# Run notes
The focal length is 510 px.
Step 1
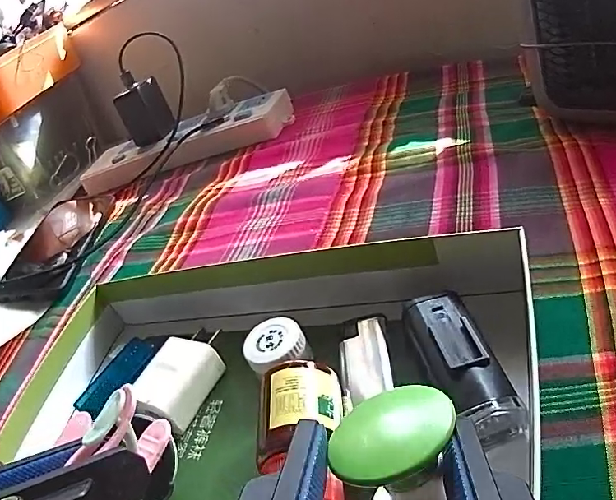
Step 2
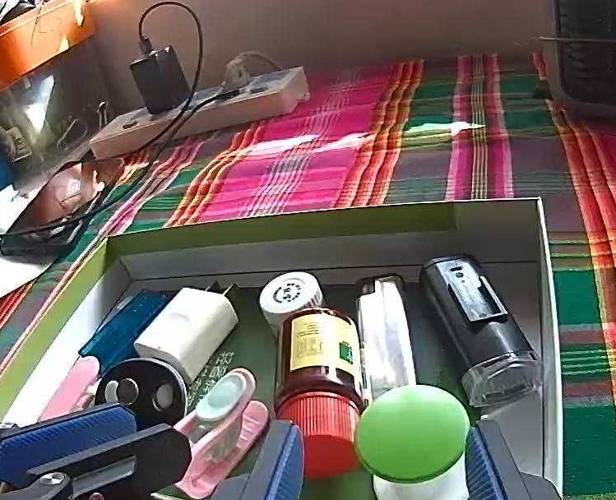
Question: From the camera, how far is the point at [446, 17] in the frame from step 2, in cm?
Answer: ~49.6 centimeters

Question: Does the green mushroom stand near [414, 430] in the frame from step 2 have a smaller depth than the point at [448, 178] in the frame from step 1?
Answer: yes

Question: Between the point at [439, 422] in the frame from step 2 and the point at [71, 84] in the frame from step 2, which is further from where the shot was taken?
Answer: the point at [71, 84] in the frame from step 2

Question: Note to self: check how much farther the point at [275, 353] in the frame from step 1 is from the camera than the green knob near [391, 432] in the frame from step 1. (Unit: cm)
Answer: ~9.9 centimeters

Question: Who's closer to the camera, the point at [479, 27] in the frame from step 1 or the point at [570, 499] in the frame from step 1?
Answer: the point at [570, 499] in the frame from step 1

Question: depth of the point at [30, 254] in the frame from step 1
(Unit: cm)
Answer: ~41.7 centimeters

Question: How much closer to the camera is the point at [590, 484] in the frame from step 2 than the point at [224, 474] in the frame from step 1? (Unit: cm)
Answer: 6.0 centimeters

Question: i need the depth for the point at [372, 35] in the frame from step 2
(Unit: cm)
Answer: ~54.1 centimeters

